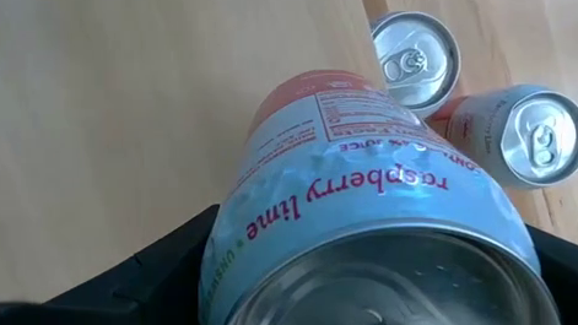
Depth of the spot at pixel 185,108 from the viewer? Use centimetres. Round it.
19 centimetres, roughly.
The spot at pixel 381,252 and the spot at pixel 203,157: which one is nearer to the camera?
The spot at pixel 381,252 is closest.
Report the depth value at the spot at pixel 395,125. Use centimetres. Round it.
Around 8 centimetres.
